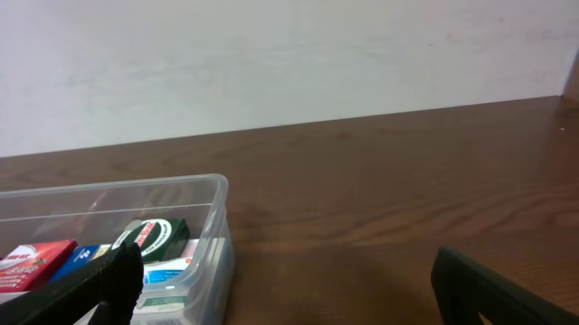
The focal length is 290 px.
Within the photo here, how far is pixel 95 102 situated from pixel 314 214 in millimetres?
508

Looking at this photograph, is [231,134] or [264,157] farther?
[231,134]

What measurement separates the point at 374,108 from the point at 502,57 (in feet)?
0.831

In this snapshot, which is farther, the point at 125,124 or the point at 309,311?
the point at 125,124

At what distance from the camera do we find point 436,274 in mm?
94

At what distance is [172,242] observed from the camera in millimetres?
281

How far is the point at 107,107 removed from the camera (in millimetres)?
592

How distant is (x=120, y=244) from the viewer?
284mm

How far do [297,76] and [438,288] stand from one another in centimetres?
51.4

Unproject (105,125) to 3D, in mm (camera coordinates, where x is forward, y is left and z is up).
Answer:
(612, 381, 76)

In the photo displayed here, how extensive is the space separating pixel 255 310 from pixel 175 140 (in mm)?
449

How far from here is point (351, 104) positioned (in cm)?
59.3

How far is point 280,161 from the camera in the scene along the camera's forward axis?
1.624 feet

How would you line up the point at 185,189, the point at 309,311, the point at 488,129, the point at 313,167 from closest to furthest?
the point at 309,311, the point at 185,189, the point at 313,167, the point at 488,129

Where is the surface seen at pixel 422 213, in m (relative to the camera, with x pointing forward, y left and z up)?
(0.347, -0.162, -0.062)

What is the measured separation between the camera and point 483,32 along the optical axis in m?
0.531

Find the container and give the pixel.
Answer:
(213, 203)

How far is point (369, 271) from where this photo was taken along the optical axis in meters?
0.288
